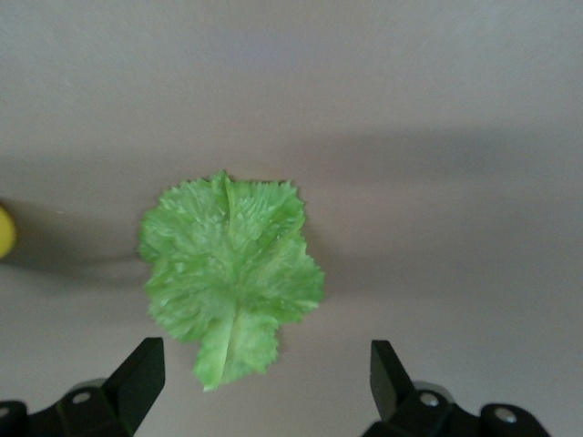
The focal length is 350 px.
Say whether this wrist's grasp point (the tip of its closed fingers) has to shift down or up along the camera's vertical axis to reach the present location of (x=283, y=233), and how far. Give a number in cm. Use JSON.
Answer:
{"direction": "up", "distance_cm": 5.1}

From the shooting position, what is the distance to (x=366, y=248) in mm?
244

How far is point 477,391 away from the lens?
0.296m

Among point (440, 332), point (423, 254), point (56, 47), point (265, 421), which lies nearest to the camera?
point (56, 47)

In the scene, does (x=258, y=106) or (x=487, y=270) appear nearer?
(x=258, y=106)

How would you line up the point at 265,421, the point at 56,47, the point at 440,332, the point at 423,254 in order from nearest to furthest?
the point at 56,47 → the point at 423,254 → the point at 440,332 → the point at 265,421

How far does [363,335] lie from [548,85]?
0.207 metres

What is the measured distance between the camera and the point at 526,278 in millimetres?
259

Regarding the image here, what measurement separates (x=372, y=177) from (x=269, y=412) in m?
0.212

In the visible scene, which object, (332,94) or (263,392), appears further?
(263,392)

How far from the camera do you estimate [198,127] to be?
0.693ft

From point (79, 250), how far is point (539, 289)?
332 millimetres

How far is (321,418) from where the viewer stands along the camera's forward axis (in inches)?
11.74

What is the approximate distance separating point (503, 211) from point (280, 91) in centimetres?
17.0

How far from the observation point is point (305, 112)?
21.1 cm

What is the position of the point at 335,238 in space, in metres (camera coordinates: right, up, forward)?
(0.029, -0.013, 0.241)

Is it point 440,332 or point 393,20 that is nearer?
point 393,20

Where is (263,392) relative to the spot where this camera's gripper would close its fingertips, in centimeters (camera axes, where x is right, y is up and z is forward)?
(-1.4, -8.1, 12.2)

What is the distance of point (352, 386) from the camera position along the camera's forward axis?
0.943 ft

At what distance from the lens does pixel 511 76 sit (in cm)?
21.0

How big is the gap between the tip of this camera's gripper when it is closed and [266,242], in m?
0.076

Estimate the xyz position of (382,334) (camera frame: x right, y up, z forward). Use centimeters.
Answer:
(6.8, -8.8, 27.0)

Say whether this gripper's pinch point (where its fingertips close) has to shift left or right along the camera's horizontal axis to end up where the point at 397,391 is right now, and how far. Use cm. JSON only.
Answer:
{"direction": "right", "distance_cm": 4.4}

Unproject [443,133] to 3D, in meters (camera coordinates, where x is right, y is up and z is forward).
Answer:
(0.093, 0.054, 0.219)

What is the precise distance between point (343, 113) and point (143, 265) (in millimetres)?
167

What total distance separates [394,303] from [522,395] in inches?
6.12

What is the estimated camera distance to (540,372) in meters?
0.292
